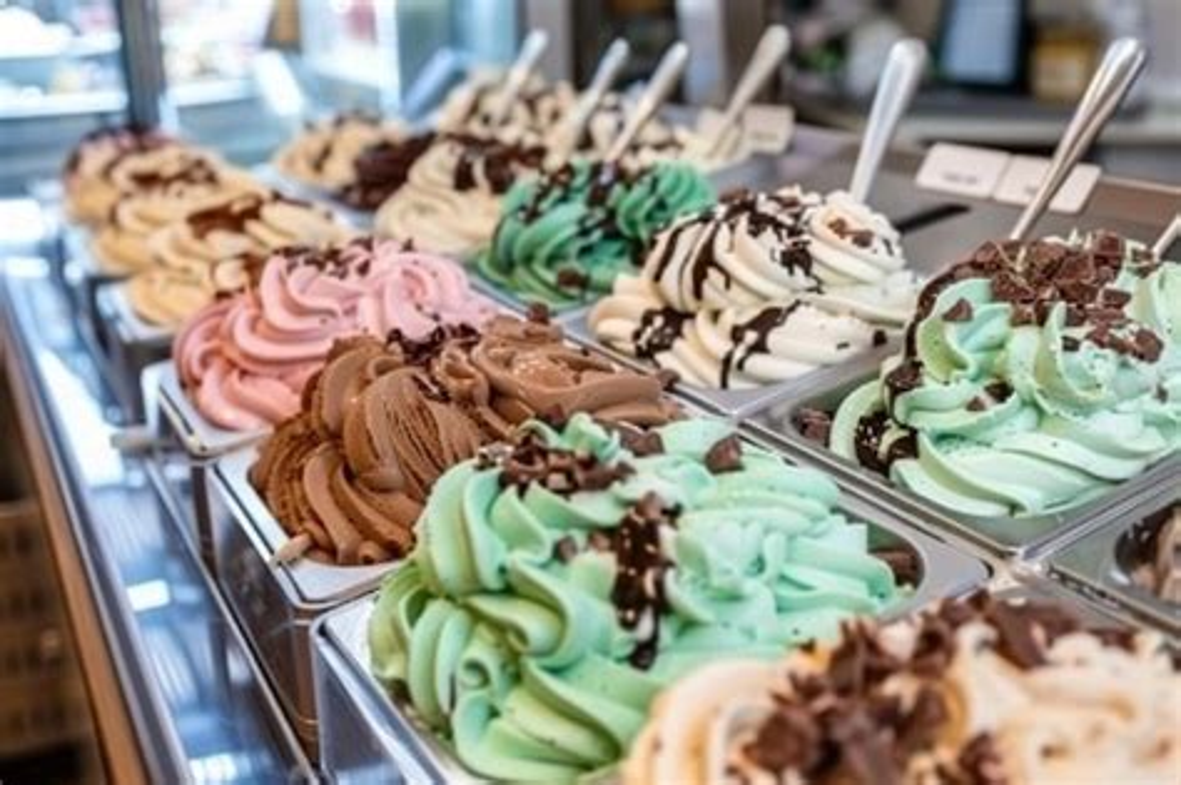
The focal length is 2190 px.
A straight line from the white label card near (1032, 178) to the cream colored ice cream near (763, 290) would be 0.29 metres long.
